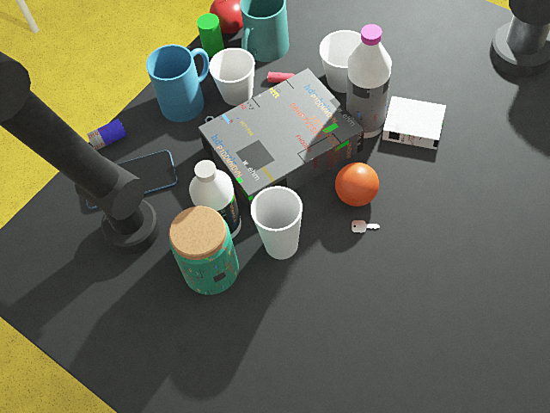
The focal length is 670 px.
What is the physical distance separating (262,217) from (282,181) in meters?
0.08

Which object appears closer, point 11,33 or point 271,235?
point 271,235

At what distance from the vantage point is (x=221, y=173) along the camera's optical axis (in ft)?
3.21

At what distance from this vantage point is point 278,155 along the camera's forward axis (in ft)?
3.53

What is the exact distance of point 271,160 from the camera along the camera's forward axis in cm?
107.1

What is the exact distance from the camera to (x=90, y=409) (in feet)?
6.14

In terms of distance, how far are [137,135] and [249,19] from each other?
284 millimetres

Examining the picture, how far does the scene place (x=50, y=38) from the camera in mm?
2630

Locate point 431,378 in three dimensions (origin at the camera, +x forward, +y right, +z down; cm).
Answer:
(93.4, 21.9, 23.9)

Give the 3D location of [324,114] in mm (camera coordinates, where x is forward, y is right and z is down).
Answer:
(1110, 82, -153)

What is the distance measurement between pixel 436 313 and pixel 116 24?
2.06m

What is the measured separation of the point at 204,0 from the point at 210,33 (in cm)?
154.4

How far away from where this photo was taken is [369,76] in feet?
3.34

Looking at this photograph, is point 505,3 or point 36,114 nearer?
point 36,114

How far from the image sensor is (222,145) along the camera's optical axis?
1093mm

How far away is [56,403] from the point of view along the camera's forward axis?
1888mm

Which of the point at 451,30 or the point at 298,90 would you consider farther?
the point at 451,30
